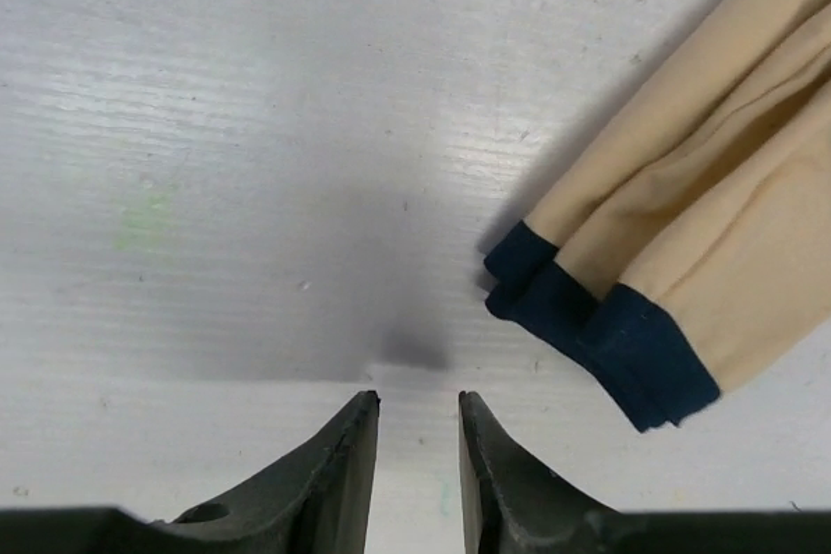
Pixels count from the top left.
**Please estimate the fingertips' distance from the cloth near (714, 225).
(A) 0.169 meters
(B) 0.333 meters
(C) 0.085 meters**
(C)

